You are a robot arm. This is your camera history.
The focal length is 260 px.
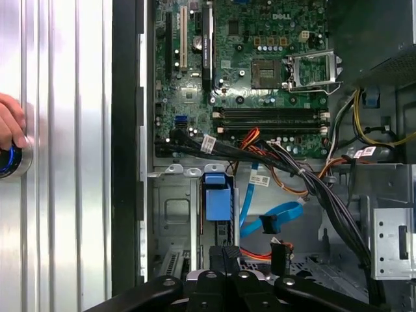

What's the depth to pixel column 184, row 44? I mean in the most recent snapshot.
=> 0.351 m.
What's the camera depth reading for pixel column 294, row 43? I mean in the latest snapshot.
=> 0.366 m.
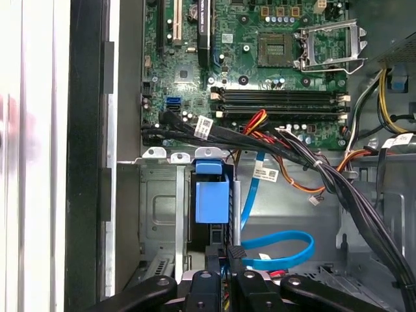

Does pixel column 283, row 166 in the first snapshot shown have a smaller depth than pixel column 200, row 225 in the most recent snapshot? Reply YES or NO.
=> NO.
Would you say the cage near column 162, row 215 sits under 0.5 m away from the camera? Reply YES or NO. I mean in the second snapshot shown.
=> YES.
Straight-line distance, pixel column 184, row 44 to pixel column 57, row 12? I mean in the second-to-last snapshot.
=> 0.205 m.
